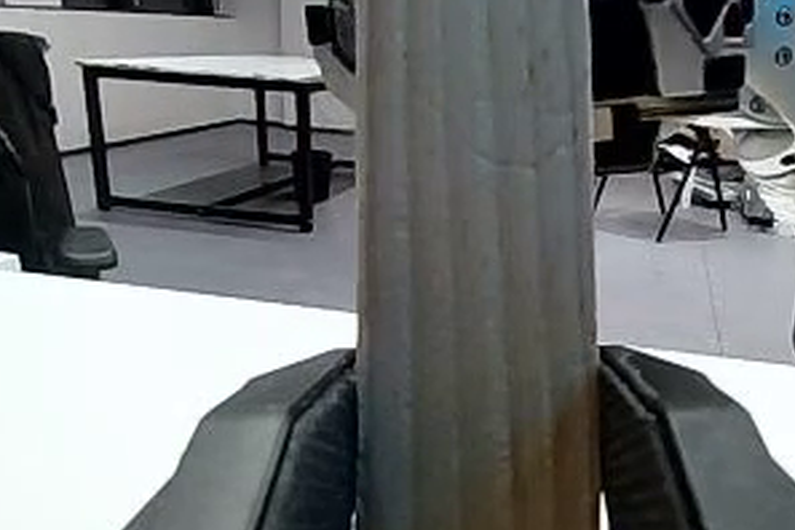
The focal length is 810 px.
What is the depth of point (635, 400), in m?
0.08
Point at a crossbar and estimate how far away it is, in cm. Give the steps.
Position in the image: (480, 156)
Edges: (360, 214), (592, 214)
Apparent size = 592 − 360 = 232 px
Physical size ≈ 2.7 cm
Depth = focal length × physical size ÷ apparent size = 810 × 2.7 ÷ 232 = 9.4 cm
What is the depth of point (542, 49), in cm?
9.2
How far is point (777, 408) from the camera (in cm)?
56.7
